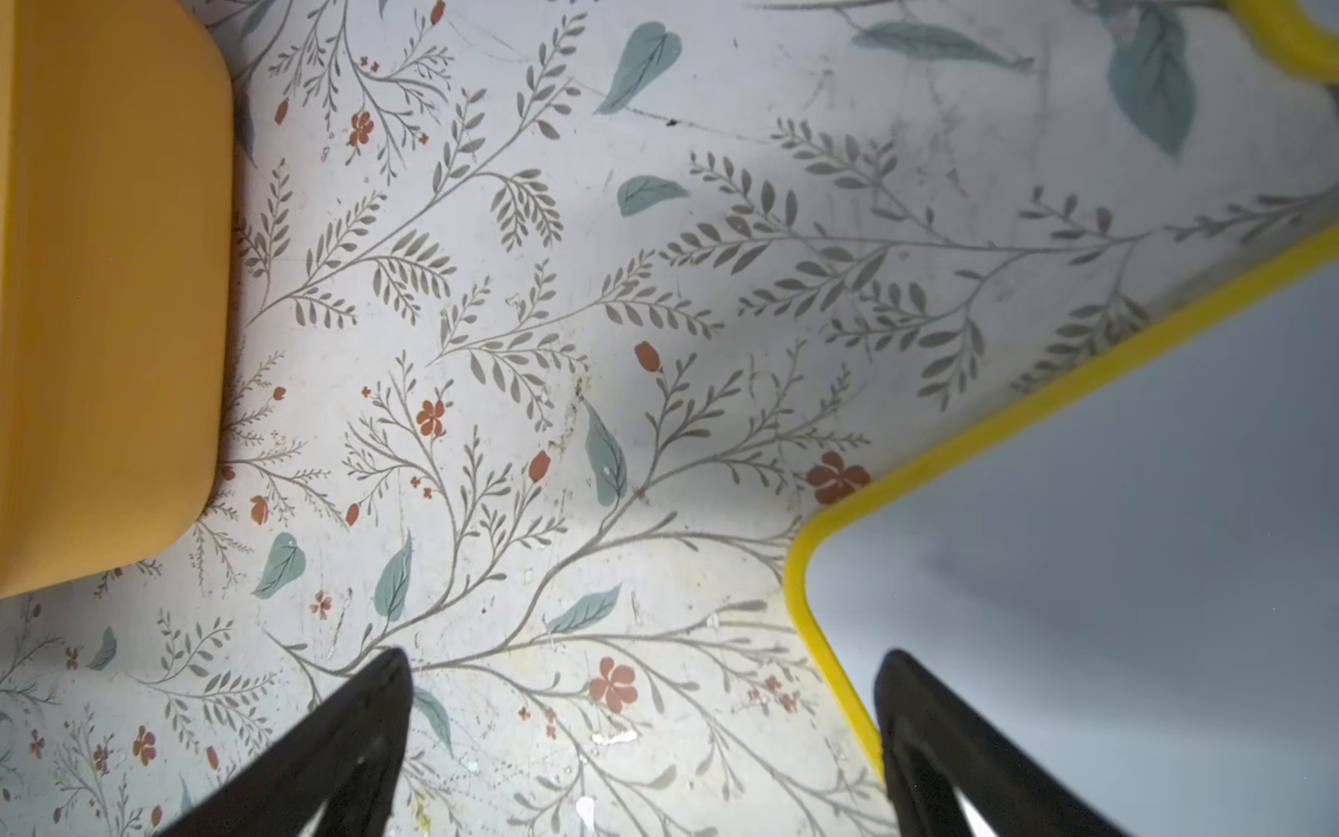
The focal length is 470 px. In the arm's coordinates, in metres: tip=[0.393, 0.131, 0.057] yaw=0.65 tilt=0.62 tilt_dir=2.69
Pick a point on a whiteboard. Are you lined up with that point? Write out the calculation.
Whiteboard: pixel (1104, 577)
Spot straight below the gripper: (700, 607)
Error right in the picture ≈ 0.097 m
Error up in the picture ≈ 0.015 m
Picture right, in the arm's axes = (cos(yaw), sin(yaw)) = (cos(0.65), sin(0.65)) = (0.796, 0.605)
Picture up, in the arm's axes = (-sin(yaw), cos(yaw)) = (-0.605, 0.796)
Move = error right · picture right + error up · picture up = 0.097 · (0.796, 0.605) + 0.015 · (-0.605, 0.796) = (0.068, 0.071) m
Goal = tip + move = (0.393, 0.131) + (0.068, 0.071) = (0.461, 0.202) m
Length of the move = √(0.068² + 0.071²) = 0.098 m
Lined up (within 0.02 m)? 0.098 ≥ 0.02, so no
